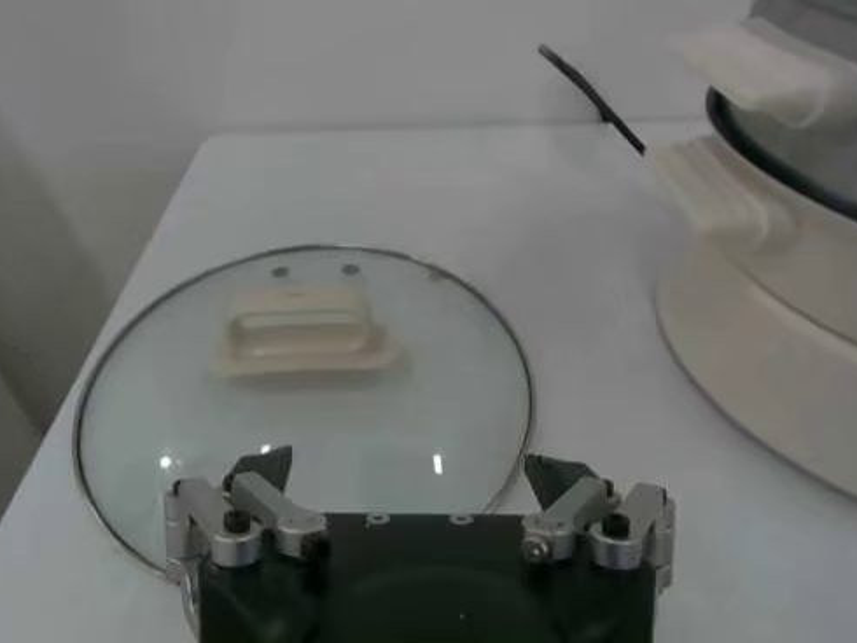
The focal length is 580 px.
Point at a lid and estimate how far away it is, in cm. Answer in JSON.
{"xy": [331, 352], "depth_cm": 33.7}
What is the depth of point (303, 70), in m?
0.59
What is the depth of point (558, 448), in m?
0.33
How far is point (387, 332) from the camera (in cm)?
35.5
